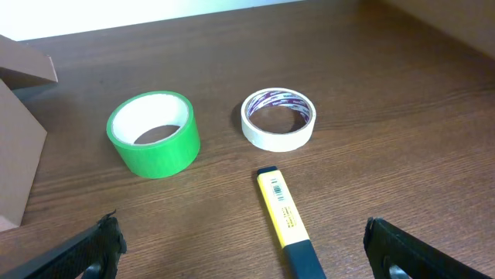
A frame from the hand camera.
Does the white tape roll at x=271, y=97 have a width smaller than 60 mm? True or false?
false

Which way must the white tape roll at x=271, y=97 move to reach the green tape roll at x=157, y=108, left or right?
left

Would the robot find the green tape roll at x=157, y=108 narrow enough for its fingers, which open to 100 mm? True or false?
true

